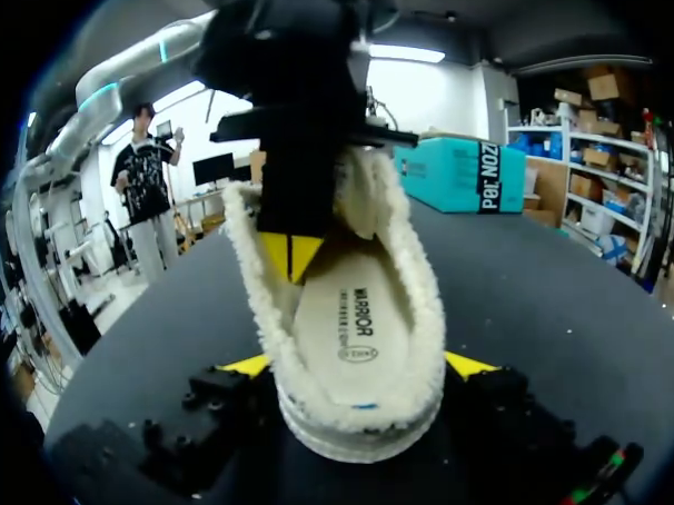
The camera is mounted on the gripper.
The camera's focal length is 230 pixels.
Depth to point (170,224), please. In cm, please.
147.1

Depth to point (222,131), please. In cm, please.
12.0

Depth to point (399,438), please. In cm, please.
5.6

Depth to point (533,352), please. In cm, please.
9.7

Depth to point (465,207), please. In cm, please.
40.1

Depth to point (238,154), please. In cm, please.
284.1

